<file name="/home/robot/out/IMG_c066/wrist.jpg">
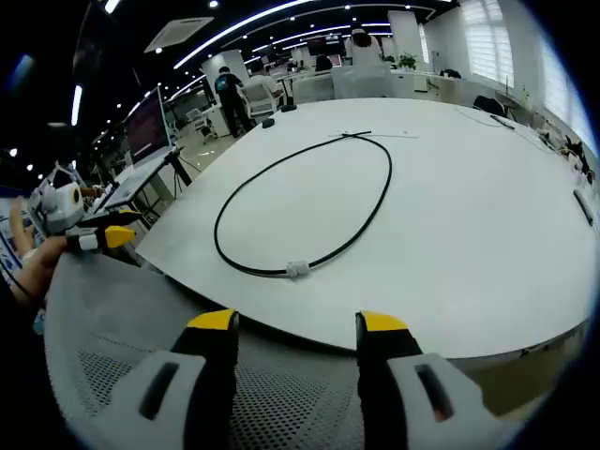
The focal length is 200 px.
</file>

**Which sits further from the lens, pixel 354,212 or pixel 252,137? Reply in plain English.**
Of pixel 252,137 and pixel 354,212, the camera is farther from pixel 252,137.

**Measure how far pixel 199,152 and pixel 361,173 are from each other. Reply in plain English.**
distance from pixel 199,152 to pixel 361,173 is roughly 4060 millimetres

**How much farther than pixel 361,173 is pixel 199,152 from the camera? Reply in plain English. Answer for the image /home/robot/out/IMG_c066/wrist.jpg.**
The extra depth of pixel 199,152 over pixel 361,173 is 3092 millimetres.

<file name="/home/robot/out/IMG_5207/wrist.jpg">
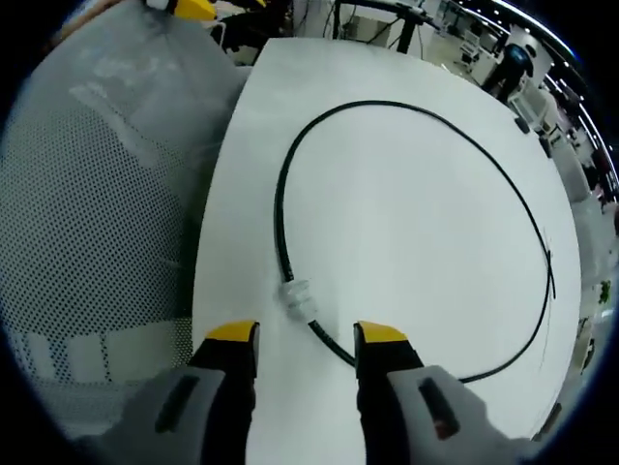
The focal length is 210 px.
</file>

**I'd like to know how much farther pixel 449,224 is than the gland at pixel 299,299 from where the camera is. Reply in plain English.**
Measured from the camera, pixel 449,224 sits behind the gland at pixel 299,299 by 32 millimetres.

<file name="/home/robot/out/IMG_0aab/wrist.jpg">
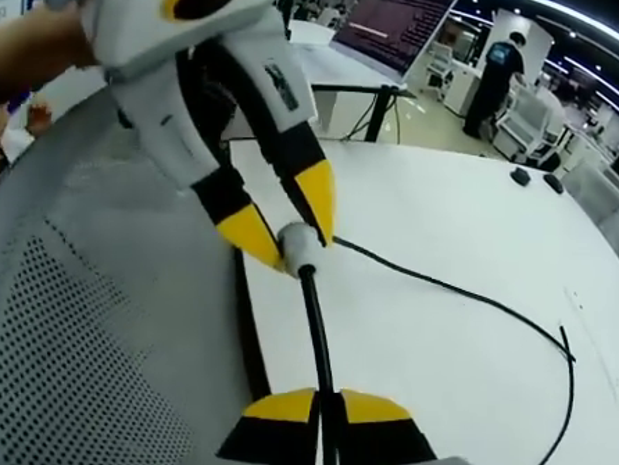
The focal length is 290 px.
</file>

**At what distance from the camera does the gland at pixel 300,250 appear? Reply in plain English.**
Measured from the camera, the gland at pixel 300,250 is 138 millimetres away.

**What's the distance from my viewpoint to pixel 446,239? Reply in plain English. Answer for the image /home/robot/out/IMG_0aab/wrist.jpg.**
Pixel 446,239 has a depth from the camera of 431 millimetres.

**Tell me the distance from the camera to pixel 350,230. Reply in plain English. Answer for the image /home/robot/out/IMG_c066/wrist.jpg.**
The distance from the camera to pixel 350,230 is 308 millimetres.

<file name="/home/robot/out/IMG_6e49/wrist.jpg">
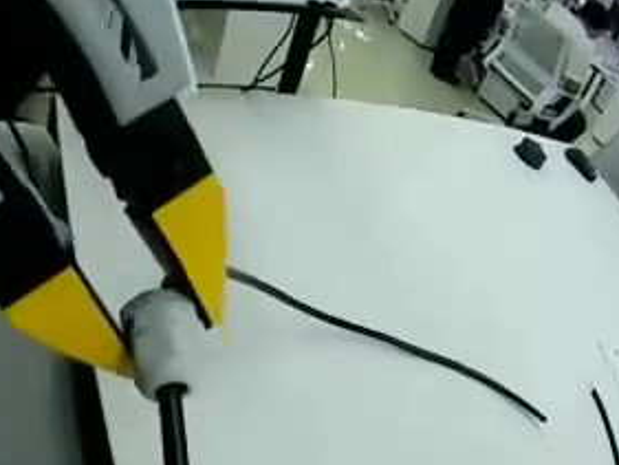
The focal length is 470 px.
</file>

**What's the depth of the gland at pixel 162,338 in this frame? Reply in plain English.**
The gland at pixel 162,338 has a depth from the camera of 111 millimetres.

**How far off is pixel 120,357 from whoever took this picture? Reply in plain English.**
Measured from the camera, pixel 120,357 is 112 millimetres away.

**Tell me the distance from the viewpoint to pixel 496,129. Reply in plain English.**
In camera coordinates, pixel 496,129 has a depth of 848 millimetres.

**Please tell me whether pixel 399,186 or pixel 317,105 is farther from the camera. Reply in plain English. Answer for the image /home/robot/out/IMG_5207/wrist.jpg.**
Of pixel 399,186 and pixel 317,105, the one farther from the camera is pixel 317,105.

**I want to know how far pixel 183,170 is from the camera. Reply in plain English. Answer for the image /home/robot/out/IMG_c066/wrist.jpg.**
Pixel 183,170 has a depth from the camera of 707 millimetres.

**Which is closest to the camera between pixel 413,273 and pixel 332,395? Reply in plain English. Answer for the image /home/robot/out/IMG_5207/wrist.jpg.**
When pixel 413,273 and pixel 332,395 are compared by distance to the camera, the closer is pixel 332,395.

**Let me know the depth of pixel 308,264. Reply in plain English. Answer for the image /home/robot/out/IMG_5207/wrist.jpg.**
Pixel 308,264 lies at roughly 156 millimetres from the camera.

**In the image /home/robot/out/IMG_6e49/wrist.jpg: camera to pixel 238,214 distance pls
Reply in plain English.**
The distance from the camera to pixel 238,214 comes out to 405 millimetres.

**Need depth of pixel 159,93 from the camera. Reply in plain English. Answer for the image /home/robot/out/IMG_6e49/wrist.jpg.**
The depth of pixel 159,93 is 101 millimetres.

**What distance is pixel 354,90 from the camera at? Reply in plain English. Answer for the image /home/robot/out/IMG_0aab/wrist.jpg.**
Looking through the camera, pixel 354,90 is about 477 millimetres away.

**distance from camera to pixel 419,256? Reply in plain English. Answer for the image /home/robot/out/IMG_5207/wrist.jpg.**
The z-distance from the camera to pixel 419,256 is 162 millimetres.

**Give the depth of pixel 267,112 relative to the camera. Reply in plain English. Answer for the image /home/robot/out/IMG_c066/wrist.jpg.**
The distance from the camera to pixel 267,112 is 2467 millimetres.

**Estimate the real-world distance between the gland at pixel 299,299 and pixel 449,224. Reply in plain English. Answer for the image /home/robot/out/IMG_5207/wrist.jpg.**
A string stretched from the gland at pixel 299,299 to pixel 449,224 would measure 162 millimetres.

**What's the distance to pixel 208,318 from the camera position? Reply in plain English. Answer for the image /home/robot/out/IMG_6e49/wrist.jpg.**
Measured from the camera, pixel 208,318 is 130 millimetres away.

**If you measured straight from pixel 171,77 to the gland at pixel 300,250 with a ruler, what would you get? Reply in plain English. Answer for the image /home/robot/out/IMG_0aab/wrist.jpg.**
Measured in 3D, the distance from pixel 171,77 to the gland at pixel 300,250 is 100 millimetres.

